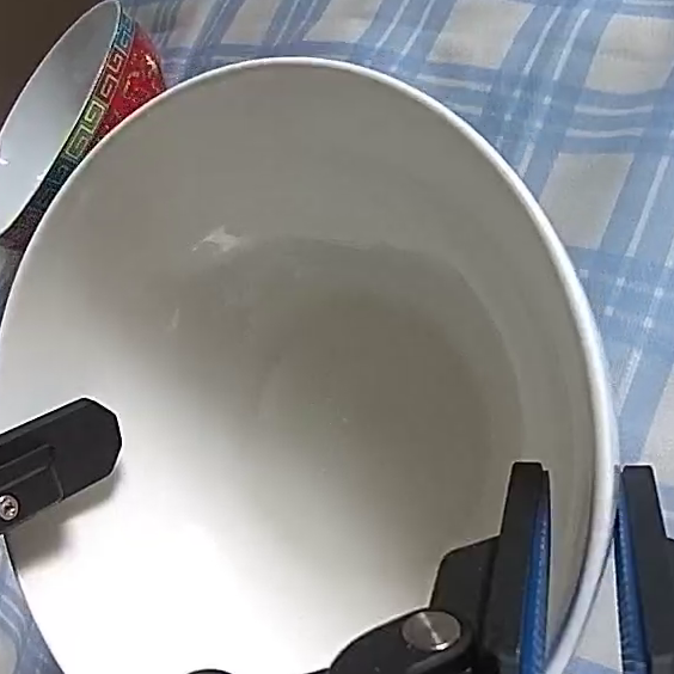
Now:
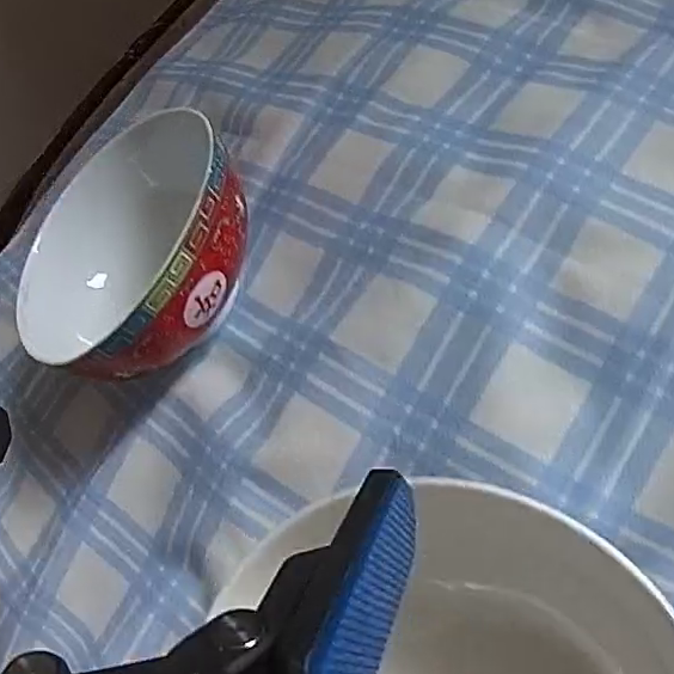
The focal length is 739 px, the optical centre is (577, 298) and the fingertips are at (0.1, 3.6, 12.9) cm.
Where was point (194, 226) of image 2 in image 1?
[102, 78]
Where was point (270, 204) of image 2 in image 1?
[192, 72]
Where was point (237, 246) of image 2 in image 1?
[151, 98]
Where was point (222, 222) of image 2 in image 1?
[132, 75]
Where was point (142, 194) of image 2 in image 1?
[78, 92]
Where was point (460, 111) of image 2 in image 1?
out of view
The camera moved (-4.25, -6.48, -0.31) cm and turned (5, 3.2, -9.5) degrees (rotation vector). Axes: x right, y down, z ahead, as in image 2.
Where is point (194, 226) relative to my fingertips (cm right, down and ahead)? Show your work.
Same point in image 1: (102, 78)
Lens distortion: too large to triangulate
Depth ~ 21.7 cm
Right of the camera ~ -12.5 cm
Down from the camera ~ -2.3 cm
From the fingertips = (right, down, depth) - fingertips = (-12.5, -2.3, 21.7) - (0.1, 3.6, 12.9) = (-12.6, -5.9, 8.8) cm
If I closed now, would that point be between the fingertips? no
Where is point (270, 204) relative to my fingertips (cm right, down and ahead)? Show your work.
Same point in image 1: (192, 72)
Lens distortion: too large to triangulate
Depth ~ 28.4 cm
Right of the camera ~ -12.6 cm
Down from the camera ~ -3.8 cm
From the fingertips = (right, down, depth) - fingertips = (-12.6, -3.8, 28.4) - (0.1, 3.6, 12.9) = (-12.7, -7.4, 15.5) cm
If I closed now, would that point be between the fingertips? no
